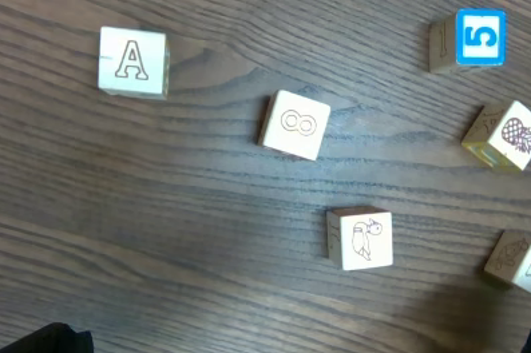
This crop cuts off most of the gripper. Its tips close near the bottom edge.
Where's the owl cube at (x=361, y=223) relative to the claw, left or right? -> Right.
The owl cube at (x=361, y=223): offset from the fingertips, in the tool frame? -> Right: 0.039 m, down: 0.046 m and forward: 0.137 m.
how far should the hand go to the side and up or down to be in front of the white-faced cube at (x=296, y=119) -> Right: 0.003 m and up: 0.009 m.
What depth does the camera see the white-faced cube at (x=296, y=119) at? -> Roughly 0.226 m.
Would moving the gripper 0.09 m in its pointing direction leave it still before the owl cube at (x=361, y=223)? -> Yep.
